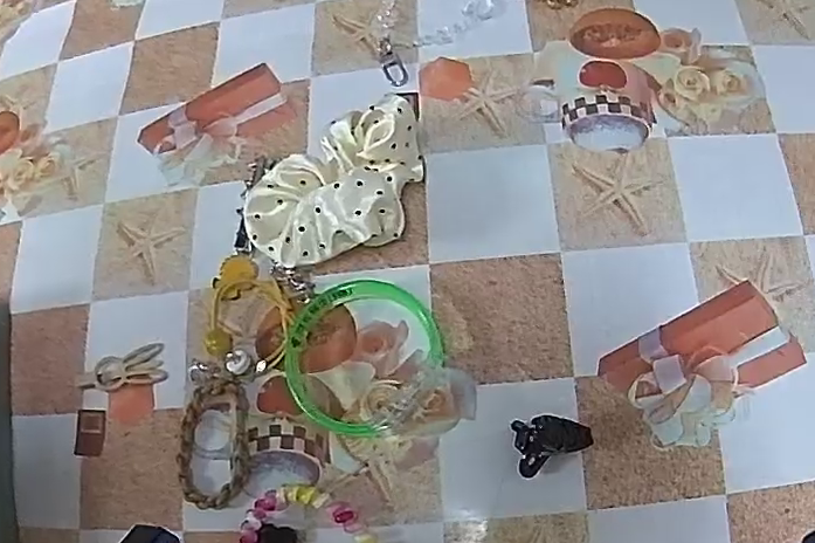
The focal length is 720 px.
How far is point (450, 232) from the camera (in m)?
0.367
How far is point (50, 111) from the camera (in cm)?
41.2
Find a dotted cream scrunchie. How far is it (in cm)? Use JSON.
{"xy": [333, 203], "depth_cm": 33.0}
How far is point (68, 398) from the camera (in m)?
0.353
